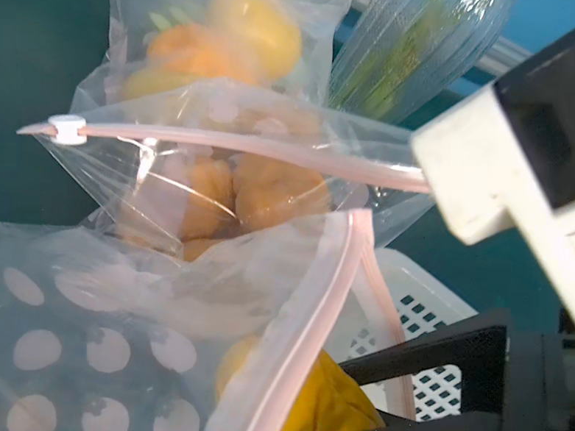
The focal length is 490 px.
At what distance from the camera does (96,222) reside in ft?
1.007

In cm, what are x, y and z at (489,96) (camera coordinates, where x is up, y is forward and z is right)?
(2.2, 11.2, 4.1)

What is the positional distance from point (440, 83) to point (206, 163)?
25.2 cm

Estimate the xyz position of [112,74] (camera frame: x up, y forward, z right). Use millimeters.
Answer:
(93, 357, -128)

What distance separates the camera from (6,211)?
0.957ft

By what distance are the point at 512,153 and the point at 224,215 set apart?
8.13 inches

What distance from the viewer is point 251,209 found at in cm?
29.4

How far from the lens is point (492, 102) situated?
0.363 feet

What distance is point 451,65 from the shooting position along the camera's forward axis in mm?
442

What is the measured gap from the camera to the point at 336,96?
0.487m

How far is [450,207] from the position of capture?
111 millimetres

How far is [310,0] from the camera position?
0.445 meters

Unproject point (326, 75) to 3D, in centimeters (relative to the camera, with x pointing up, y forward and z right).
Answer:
(10.5, 43.4, 2.9)

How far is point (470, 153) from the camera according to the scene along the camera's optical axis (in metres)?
0.110
